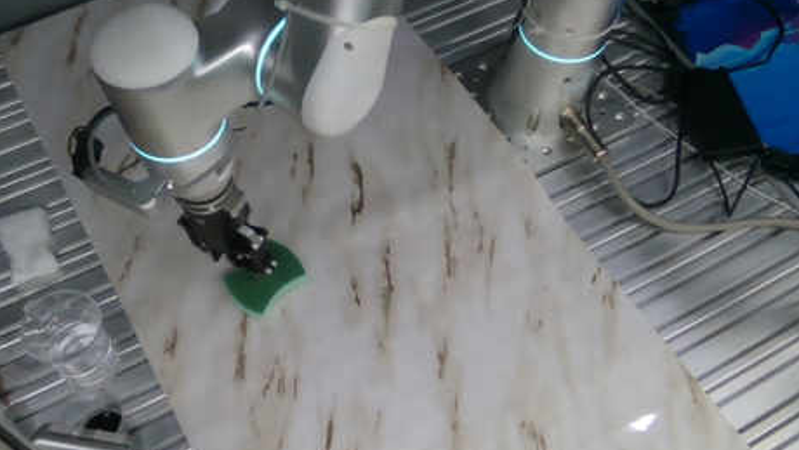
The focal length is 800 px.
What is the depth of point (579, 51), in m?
1.065
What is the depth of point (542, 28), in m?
1.050
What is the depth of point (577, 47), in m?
1.058
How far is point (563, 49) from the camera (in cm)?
106.2
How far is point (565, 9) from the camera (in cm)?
100.4
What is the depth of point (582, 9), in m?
0.997
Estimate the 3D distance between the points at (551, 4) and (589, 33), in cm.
6.9
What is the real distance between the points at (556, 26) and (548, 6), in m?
0.031
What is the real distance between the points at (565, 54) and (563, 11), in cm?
7.6
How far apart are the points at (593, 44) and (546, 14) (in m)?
0.083
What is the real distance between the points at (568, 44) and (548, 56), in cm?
3.6
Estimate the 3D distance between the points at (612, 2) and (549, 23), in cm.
8.0
